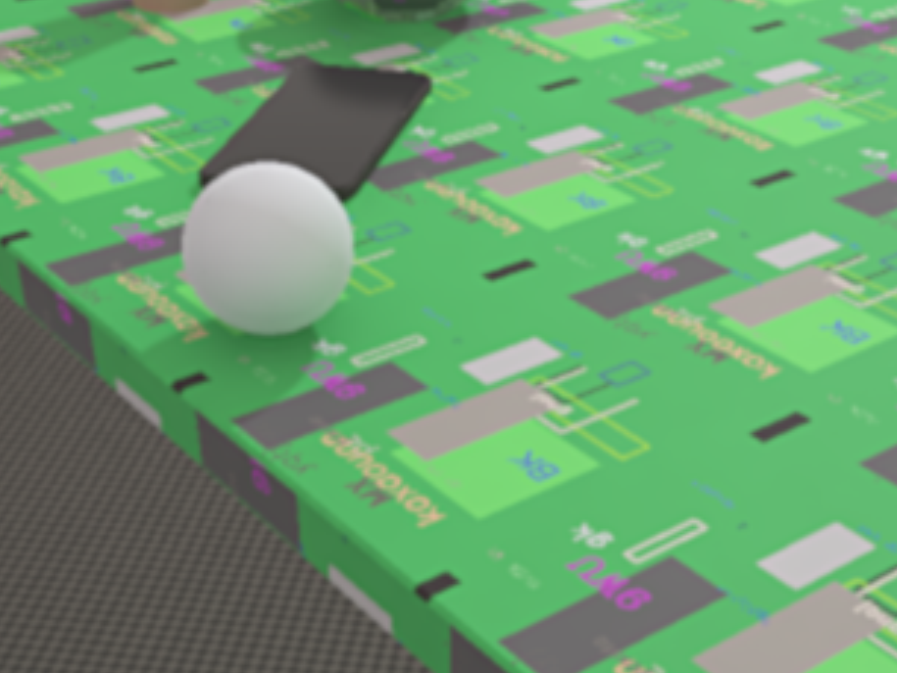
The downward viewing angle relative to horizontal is 29°.
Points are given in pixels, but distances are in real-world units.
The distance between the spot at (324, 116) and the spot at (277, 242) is 237 mm.
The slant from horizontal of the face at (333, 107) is 0°.
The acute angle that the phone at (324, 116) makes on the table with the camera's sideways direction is 76°.
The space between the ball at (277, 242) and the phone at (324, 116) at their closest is 86 mm.
